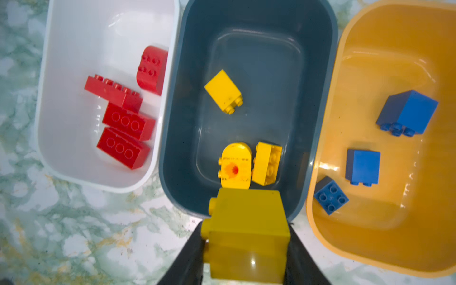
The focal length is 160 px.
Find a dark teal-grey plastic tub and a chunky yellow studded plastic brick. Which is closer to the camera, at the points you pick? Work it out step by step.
Dark teal-grey plastic tub: pixel (183, 123), depth ~ 20.6 cm
Chunky yellow studded plastic brick: pixel (246, 211), depth ~ 8.7 cm
Compare the depths: 8.7 < 20.6
Closer: chunky yellow studded plastic brick
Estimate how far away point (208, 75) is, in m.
0.23
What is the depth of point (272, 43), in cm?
22.4
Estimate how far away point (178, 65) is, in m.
0.17
